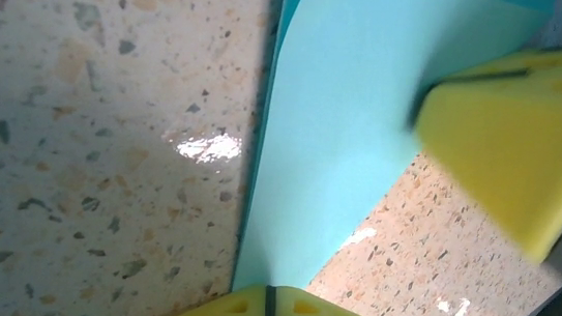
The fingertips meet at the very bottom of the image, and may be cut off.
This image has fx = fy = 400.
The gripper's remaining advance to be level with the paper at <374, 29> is 0.017 metres.
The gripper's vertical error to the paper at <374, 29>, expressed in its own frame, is 0.059 metres up.
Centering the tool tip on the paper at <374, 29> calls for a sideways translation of 0.020 metres to the right.
